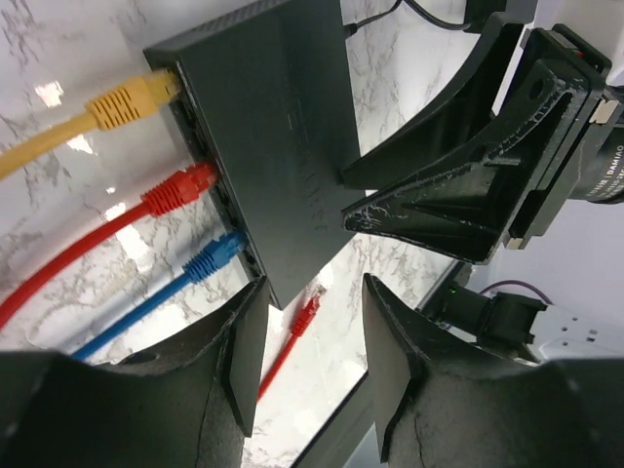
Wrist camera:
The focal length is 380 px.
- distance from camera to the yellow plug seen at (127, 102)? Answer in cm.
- 13.9 centimetres
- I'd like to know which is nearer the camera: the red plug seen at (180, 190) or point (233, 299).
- point (233, 299)
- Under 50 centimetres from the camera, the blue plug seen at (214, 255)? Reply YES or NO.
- YES
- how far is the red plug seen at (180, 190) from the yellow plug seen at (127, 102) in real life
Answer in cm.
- 4.2 centimetres
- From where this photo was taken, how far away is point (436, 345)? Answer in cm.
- 8.2 centimetres
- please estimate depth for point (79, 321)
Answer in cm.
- 16.8 centimetres
